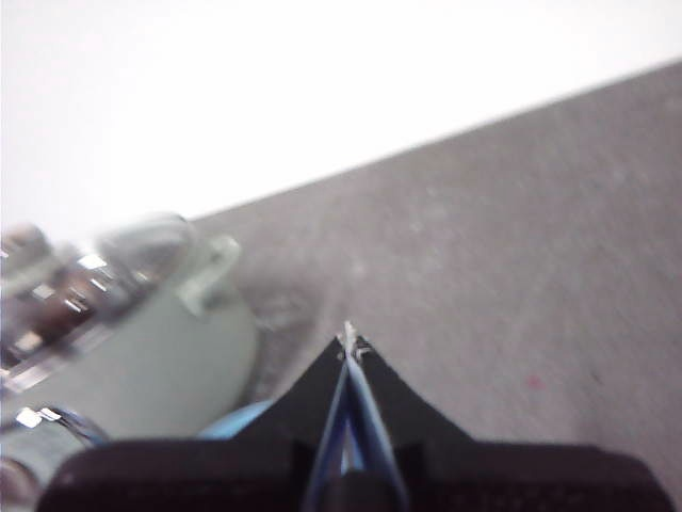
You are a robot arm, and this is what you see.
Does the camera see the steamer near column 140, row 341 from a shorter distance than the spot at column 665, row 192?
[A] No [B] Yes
B
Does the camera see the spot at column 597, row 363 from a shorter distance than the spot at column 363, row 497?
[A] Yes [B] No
B
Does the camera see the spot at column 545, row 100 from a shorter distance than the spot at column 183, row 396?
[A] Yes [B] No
B
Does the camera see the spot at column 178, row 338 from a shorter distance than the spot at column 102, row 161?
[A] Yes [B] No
A
